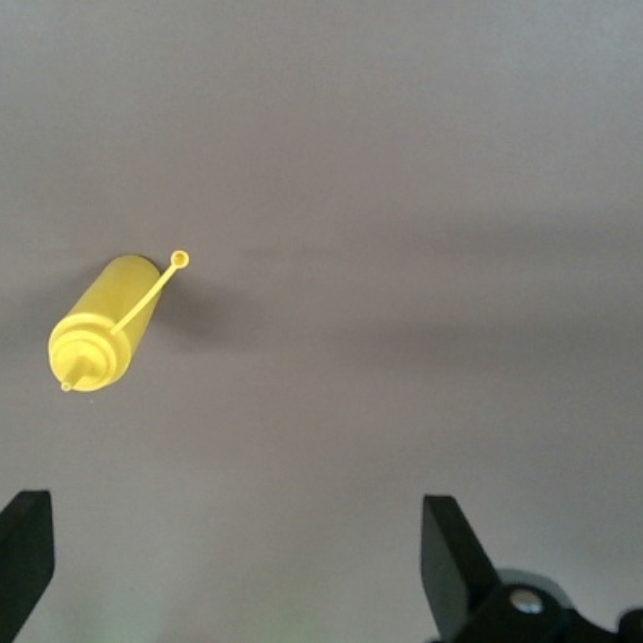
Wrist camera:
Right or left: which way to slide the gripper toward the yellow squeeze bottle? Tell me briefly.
Easy: left.

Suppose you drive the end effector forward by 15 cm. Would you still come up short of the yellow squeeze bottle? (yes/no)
yes

